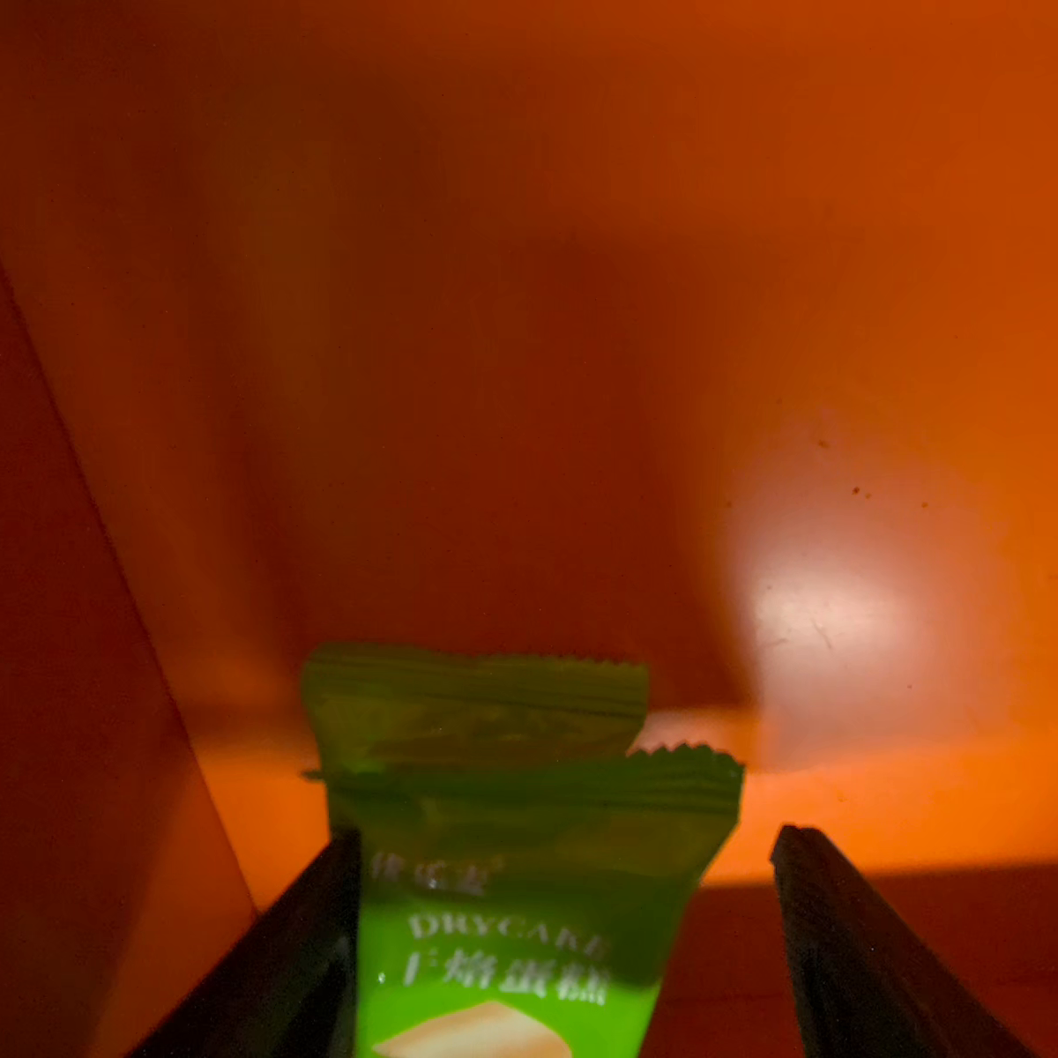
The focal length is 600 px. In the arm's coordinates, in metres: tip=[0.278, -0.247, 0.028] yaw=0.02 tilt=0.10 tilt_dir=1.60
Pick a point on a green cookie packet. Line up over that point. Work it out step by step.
Green cookie packet: pixel (544, 923)
Where the gripper would land: (578, 861)
Offset right in the picture ≈ -0.004 m
Offset up in the picture ≈ 0.009 m, ignoring height (the point only appears below the landing spot because of the viewpoint)
Picture right, in the arm's axes = (cos(yaw), sin(yaw)) = (cos(0.02), sin(0.02)) = (1.000, 0.020)
Picture up, in the arm's axes = (-sin(yaw), cos(yaw)) = (-0.020, 1.000)
Move = offset right × picture right + offset up × picture up = -0.004 × (1.000, 0.020) + 0.009 × (-0.020, 1.000) = (-0.004, 0.009) m
Target = tip + move = (0.278, -0.247) + (-0.004, 0.009) = (0.274, -0.238) m
Distance to move = √((-0.004)² + 0.009²) = 0.010 m
Already lined up (within 0.02 m)? 0.010 < 0.02, so yes
